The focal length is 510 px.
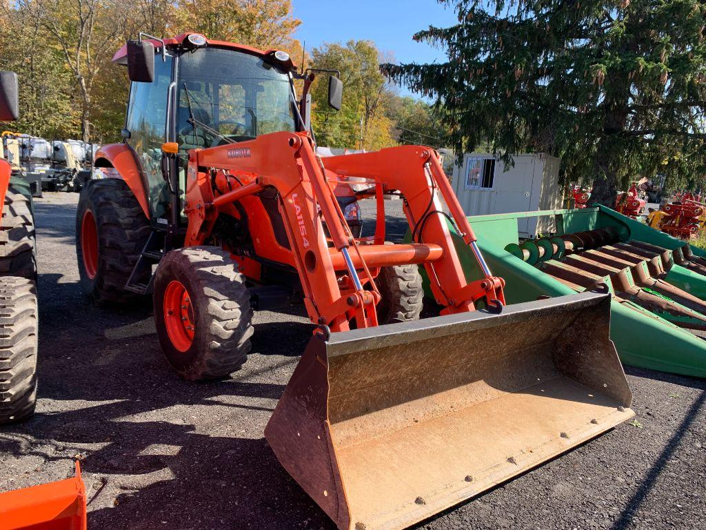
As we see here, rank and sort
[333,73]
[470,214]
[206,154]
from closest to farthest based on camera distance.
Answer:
[206,154]
[333,73]
[470,214]

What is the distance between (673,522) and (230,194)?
3510mm

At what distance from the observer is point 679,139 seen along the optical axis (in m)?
9.55

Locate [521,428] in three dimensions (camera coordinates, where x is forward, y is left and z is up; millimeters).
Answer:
(2957, -976, -949)

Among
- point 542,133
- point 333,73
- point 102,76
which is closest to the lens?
point 333,73

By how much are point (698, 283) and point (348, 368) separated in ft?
19.2

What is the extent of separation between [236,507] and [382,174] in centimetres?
263

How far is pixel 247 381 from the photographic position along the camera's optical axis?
394cm

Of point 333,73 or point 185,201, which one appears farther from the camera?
point 333,73

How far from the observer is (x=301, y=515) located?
8.03 ft

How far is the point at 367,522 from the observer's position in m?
2.14

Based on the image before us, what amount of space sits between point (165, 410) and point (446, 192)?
2.42m

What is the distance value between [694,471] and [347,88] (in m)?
41.0

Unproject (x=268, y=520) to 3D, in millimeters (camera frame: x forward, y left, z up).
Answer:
(2393, 396, -1197)

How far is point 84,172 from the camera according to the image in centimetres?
2044

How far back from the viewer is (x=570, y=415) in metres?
3.16

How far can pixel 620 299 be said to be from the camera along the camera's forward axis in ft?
16.6

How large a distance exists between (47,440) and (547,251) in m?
5.33

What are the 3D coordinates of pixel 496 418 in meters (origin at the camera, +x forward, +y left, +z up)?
(3.02, -0.85, -0.91)

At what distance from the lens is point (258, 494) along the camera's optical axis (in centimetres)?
257

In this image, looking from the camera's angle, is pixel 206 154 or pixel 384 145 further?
pixel 384 145

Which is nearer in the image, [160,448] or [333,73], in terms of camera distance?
[160,448]

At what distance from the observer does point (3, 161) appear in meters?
3.46
